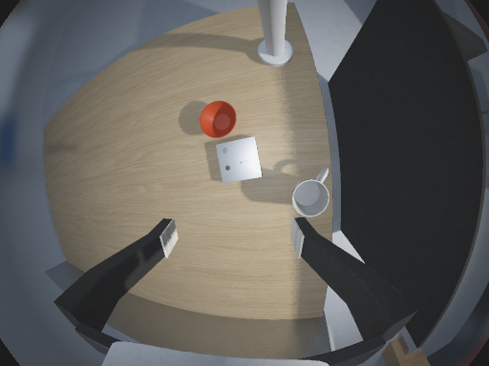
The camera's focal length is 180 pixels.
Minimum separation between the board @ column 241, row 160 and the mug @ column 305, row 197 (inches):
3
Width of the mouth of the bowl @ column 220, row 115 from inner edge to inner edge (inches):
3
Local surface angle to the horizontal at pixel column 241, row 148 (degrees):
0
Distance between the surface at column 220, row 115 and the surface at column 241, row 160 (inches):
5
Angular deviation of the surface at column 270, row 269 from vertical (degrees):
90
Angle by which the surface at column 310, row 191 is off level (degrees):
0
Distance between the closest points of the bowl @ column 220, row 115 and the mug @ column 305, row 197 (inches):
7
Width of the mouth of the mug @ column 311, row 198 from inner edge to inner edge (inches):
3
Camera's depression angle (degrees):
76
